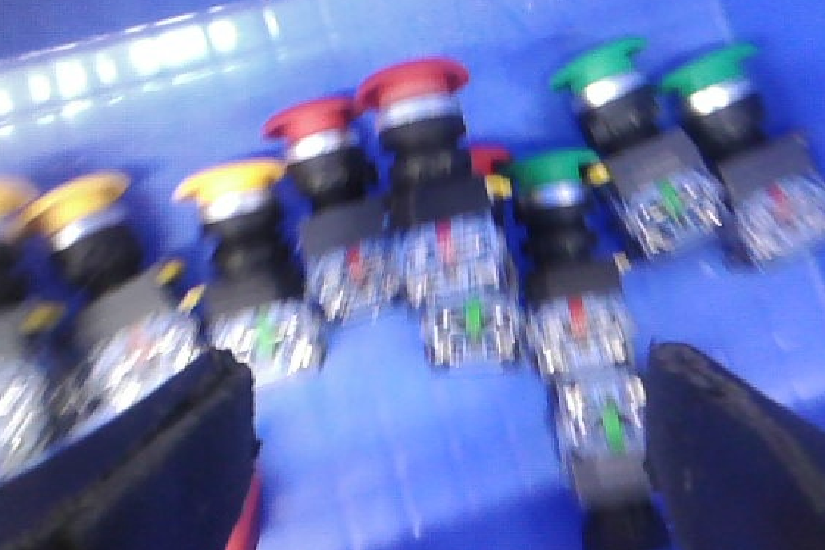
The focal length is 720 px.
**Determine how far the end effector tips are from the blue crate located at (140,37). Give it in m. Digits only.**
0.223

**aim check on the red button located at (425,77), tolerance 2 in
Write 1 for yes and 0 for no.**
1

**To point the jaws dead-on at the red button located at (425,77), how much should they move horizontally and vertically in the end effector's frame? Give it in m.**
0.003 left, 0.037 up

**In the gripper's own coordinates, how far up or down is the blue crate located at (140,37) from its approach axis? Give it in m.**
0.044 up

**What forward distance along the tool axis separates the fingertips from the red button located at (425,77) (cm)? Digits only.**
13.6

